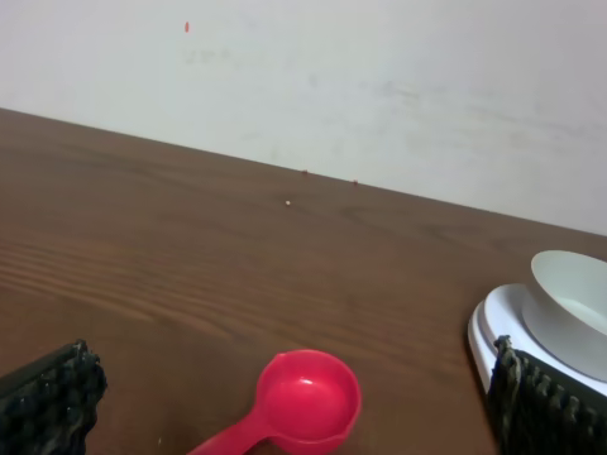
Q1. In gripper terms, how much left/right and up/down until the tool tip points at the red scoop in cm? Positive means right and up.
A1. 0.3, -15.1

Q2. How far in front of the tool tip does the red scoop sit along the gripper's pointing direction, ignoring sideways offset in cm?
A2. 11.2

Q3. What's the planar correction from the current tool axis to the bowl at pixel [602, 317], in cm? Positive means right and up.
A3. 26.6, -15.7

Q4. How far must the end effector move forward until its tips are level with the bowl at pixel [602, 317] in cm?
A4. 21.7

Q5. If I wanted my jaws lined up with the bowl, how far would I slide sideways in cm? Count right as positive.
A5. 26.6

